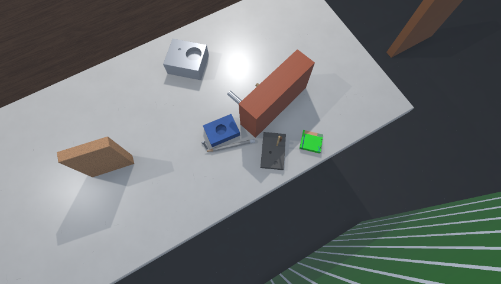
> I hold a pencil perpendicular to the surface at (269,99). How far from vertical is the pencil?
~0°
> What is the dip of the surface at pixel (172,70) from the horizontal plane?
~90°
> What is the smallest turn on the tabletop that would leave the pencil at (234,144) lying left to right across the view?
~13°
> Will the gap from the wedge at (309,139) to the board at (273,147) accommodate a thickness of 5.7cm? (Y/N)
N
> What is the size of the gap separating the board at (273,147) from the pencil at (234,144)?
~2.0cm
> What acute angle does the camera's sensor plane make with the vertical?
~71°
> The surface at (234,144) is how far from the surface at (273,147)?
~10.5cm
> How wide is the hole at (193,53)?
~4.4cm
